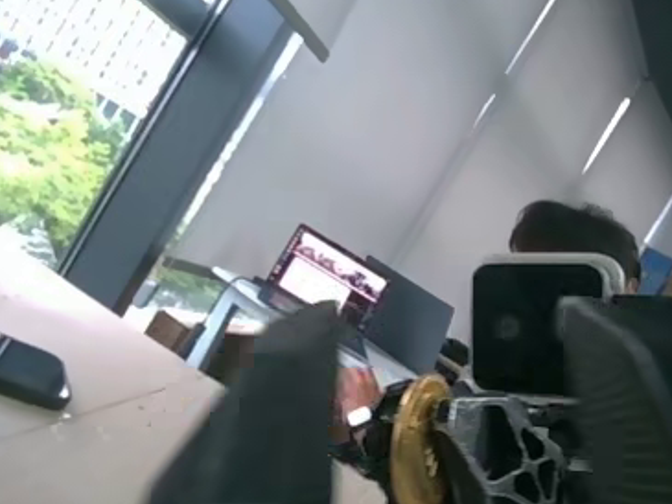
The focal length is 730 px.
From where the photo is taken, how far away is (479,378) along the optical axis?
218 millimetres

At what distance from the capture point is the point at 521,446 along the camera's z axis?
133 millimetres

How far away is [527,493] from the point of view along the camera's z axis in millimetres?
136

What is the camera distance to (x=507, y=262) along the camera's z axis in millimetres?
219

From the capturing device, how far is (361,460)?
0.118m

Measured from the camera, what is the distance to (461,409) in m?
0.120

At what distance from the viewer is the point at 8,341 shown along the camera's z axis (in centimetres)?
51.3
